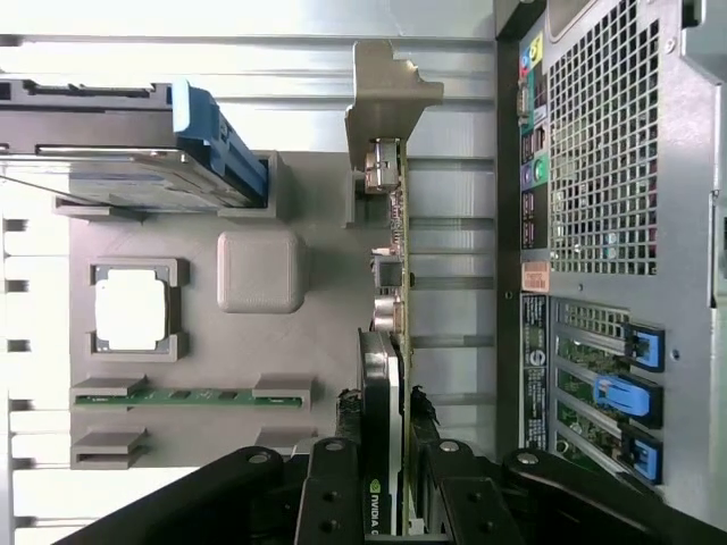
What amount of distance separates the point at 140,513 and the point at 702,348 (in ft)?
0.529

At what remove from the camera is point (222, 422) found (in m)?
0.294

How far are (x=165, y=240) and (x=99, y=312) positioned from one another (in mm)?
59

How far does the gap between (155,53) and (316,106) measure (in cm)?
11.3

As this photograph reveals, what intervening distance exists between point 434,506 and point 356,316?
209 millimetres

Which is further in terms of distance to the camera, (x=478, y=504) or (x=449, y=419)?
(x=449, y=419)

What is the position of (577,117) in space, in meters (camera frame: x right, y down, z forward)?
(0.105, -0.079, 0.217)

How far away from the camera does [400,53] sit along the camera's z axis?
298mm

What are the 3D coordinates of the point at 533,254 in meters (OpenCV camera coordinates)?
(0.103, -0.014, 0.268)

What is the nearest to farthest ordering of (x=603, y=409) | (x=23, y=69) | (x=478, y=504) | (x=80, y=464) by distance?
(x=478, y=504)
(x=603, y=409)
(x=80, y=464)
(x=23, y=69)

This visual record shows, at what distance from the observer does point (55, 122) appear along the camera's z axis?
0.141 m

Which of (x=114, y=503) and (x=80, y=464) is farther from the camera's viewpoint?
(x=114, y=503)

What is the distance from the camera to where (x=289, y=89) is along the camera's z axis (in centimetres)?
29.6

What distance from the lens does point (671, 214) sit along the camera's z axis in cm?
15.3

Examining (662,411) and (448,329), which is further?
(448,329)

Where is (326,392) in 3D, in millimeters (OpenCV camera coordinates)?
(-24, 76, 298)

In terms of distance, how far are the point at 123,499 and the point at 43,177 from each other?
0.759 feet

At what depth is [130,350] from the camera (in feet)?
0.916

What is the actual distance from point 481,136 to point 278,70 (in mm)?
142

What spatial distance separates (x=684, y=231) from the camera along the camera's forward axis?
0.484 feet

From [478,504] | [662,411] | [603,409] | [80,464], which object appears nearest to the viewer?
[478,504]

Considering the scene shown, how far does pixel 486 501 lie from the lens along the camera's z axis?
0.266ft

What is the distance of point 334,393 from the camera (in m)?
0.299
